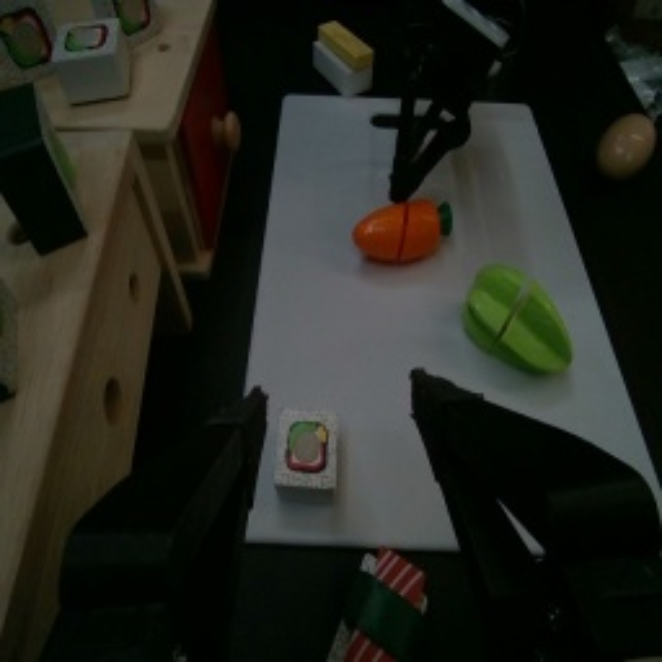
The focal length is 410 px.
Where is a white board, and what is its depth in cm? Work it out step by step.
Pixel: (337, 337)
Opposite edges: (254, 323), (601, 323)
Size in pixels = 601 − 254 = 347 px
Physical size ≈ 25.1 cm
Depth = focal length × physical size ÷ size in pixels = 410 × 25.1 ÷ 347 = 29.7 cm
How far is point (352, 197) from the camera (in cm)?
34.5
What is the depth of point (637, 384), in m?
0.273
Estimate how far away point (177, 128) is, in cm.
23.7
